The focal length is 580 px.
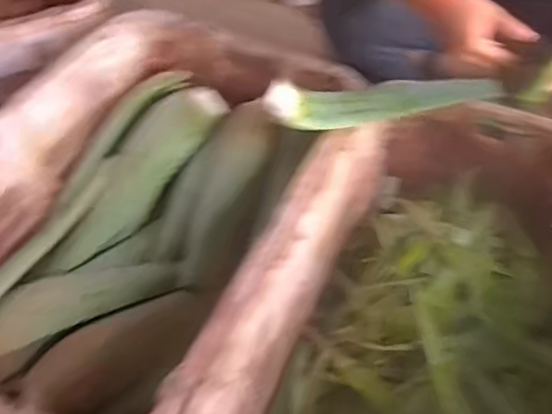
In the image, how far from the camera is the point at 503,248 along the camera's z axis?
0.839 m

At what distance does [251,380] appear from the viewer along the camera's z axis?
0.781 m

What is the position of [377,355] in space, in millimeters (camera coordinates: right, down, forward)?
(147, 211, 811)

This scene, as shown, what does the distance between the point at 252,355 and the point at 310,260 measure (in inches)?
6.49

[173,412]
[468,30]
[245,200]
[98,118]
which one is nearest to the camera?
[173,412]

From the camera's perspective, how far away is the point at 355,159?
3.019 feet

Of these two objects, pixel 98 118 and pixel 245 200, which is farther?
pixel 98 118

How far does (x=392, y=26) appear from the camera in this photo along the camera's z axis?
1.043m

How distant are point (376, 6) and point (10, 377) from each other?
826 mm

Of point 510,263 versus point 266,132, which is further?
point 266,132

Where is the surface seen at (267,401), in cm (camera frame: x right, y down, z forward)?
(-0.5, 28.2, 86.7)

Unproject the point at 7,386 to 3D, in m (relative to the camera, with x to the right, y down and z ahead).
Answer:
(-0.377, 0.264, 0.963)

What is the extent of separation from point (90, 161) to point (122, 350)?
0.358 meters

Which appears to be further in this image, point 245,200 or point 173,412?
point 245,200

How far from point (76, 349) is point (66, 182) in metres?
0.337

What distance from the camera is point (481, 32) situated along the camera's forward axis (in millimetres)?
766

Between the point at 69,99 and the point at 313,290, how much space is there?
1.719ft

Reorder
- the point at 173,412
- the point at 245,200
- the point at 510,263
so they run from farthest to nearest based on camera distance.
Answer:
the point at 245,200
the point at 510,263
the point at 173,412

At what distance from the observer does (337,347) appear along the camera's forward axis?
85.1cm

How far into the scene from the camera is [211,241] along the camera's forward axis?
3.252ft

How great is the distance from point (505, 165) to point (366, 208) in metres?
0.290

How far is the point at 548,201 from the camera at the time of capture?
3.476ft

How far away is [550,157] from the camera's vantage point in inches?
40.89
